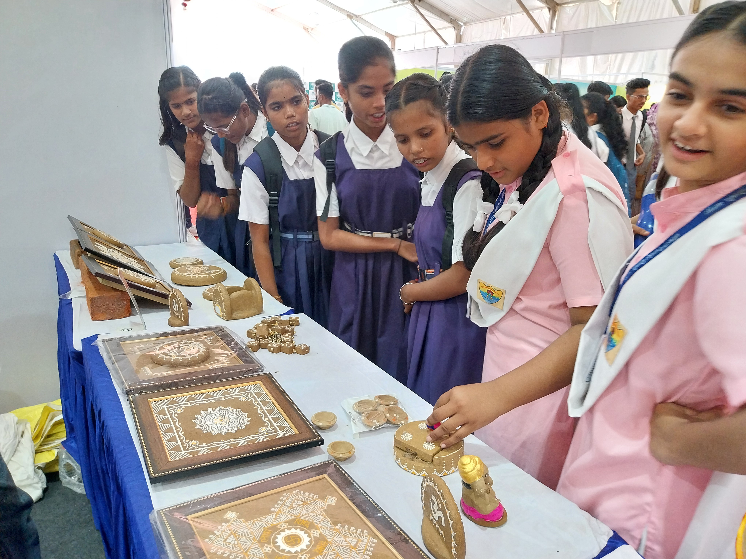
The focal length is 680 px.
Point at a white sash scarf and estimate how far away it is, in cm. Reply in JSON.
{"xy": [533, 235], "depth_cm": 132.2}
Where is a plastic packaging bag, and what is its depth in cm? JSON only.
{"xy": [370, 415], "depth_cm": 135.5}
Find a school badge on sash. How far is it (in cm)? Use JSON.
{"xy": [614, 340], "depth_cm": 111.1}
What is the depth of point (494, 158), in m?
1.379
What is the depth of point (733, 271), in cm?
92.7
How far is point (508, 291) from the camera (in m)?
1.405
